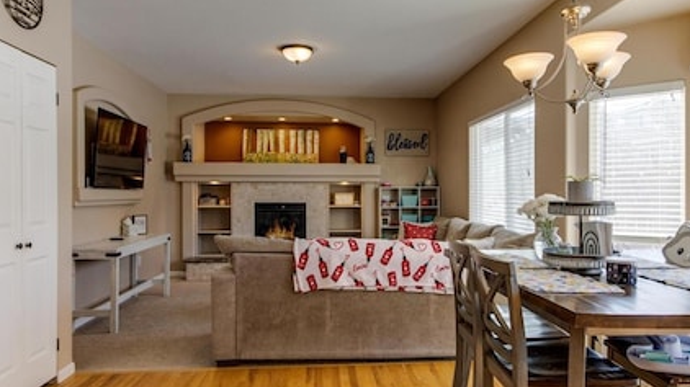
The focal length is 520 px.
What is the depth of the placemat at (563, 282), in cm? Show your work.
Edge pixels: (516, 279), (621, 288)
Actual size ≈ 38.6 cm
Size in pixels = √((621 − 516)² + (288 − 279)²) = 105 px
Depth = focal length × actual size ÷ size in pixels = 520 × 38.6 ÷ 105 = 191.2 cm
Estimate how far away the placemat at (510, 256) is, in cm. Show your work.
Edge pixels: (479, 251), (548, 268)
Actual size ≈ 34.0 cm
Size in pixels = √((548 − 479)² + (268 − 251)²) = 71 px
Depth = focal length × actual size ÷ size in pixels = 520 × 34.0 ÷ 71 = 249.0 cm
